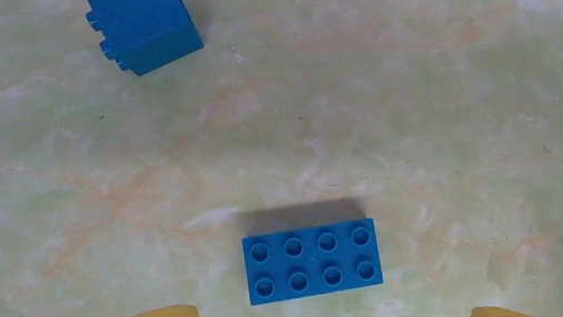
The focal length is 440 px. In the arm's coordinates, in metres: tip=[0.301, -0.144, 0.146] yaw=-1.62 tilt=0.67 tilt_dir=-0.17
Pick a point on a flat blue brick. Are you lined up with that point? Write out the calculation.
Flat blue brick: pixel (312, 261)
Spot straight below the gripper: (313, 263)
Error right in the image: about 0.000 m
Error up in the image: about 0.001 m
Image right, in the arm's axes = (cos(yaw), sin(yaw)) = (cos(-1.62), sin(-1.62)) = (-0.049, -0.999)
Image up, in the arm's axes = (-sin(yaw), cos(yaw)) = (0.999, -0.049)
Move = error right * image right + error up * image up = 0.000 * (-0.049, -0.999) + 0.001 * (0.999, -0.049) = (0.001, 0.000) m
Goal = tip + move = (0.301, -0.144) + (0.001, 0.000) = (0.302, -0.144) m
Distance to move = sqrt(0.001^2 + 0.000^2) = 0.001 m
Lined up (within 0.02 m)? 0.001 < 0.02, so yes
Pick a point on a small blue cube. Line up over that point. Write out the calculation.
Small blue cube: pixel (145, 18)
Spot straight below the gripper: (313, 263)
Error right in the image: about -0.082 m
Error up in the image: about 0.113 m
Image right, in the arm's axes = (cos(yaw), sin(yaw)) = (cos(-1.62), sin(-1.62)) = (-0.049, -0.999)
Image up, in the arm's axes = (-sin(yaw), cos(yaw)) = (0.999, -0.049)
Move = error right * image right + error up * image up = -0.082 * (-0.049, -0.999) + 0.113 * (0.999, -0.049) = (0.117, 0.076) m
Goal = tip + move = (0.301, -0.144) + (0.117, 0.076) = (0.418, -0.068) m
Distance to move = sqrt(0.117^2 + 0.076^2) = 0.140 m
Lined up to begin with (within 0.02 m)? 0.140 >= 0.02, so no
